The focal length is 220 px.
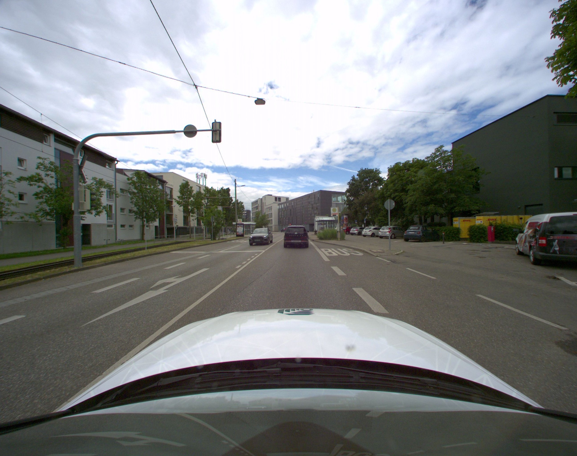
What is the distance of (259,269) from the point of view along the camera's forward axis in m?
7.76

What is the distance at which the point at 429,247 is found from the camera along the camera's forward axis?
14.1m

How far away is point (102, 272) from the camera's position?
8.11m

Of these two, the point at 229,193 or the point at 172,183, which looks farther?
the point at 229,193

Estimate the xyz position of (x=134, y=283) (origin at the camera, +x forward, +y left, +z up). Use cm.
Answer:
(628, 459, -165)

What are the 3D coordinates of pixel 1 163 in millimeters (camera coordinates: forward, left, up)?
(16181, 21788, 4711)

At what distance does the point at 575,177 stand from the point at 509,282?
22175 mm

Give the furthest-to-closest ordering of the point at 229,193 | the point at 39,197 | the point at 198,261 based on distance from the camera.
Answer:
the point at 229,193 > the point at 39,197 > the point at 198,261

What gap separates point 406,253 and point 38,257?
2386 centimetres

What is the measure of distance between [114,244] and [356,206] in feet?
118

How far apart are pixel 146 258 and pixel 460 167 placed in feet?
90.9

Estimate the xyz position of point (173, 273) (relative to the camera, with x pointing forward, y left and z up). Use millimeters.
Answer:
(7681, 4221, -1626)

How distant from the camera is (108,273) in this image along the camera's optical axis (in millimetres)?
7977

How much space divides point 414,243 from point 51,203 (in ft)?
96.8

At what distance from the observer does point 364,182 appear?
4142 centimetres

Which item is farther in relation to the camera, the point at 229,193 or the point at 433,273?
the point at 229,193

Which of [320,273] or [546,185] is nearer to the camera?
[320,273]

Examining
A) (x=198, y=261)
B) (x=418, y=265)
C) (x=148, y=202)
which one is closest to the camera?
(x=418, y=265)

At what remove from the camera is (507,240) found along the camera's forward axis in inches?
635

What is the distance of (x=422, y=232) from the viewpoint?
1877 centimetres

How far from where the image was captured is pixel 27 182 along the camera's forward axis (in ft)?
58.5

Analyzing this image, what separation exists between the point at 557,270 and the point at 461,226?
14909mm

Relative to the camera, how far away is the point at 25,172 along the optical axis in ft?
57.9
